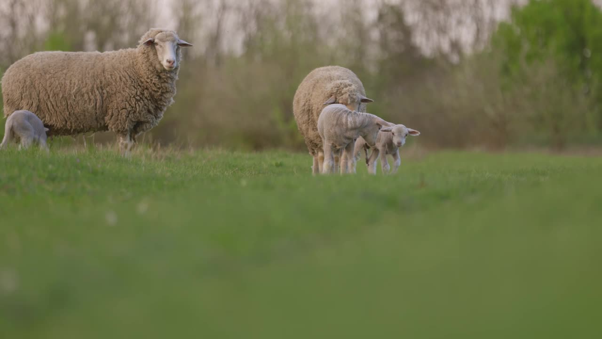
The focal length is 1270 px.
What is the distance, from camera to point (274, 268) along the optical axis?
8.05 meters

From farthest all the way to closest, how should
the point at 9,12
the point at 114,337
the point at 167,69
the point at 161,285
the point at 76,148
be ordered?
1. the point at 9,12
2. the point at 76,148
3. the point at 167,69
4. the point at 161,285
5. the point at 114,337

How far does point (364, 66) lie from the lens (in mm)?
61281

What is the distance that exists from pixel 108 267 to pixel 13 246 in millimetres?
1505

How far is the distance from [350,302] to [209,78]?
55.7 metres

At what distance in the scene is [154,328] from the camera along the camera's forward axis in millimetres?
6383

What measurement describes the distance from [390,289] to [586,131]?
58.3m

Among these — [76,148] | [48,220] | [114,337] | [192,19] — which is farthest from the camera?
[192,19]

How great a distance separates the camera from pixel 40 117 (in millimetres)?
23922

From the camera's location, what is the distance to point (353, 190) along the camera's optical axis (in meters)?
13.1

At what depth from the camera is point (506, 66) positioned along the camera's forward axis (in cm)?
6725

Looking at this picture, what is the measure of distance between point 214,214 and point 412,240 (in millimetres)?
2273

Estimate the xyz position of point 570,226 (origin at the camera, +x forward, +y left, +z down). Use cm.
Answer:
(967, -204, 43)

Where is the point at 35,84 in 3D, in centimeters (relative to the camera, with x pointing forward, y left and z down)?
(2364, 492, -158)

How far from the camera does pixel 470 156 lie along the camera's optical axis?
2303 inches

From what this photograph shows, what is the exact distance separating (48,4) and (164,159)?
120 feet

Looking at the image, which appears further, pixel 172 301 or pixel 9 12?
pixel 9 12

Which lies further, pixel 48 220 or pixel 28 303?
pixel 48 220

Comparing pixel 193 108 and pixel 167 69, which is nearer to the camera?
pixel 167 69

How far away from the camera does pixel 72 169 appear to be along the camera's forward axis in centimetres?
1677

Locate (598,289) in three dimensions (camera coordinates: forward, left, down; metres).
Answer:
(6.94, -1.62, 0.65)

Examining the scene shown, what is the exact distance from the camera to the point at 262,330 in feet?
20.1

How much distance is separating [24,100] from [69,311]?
17.4 meters
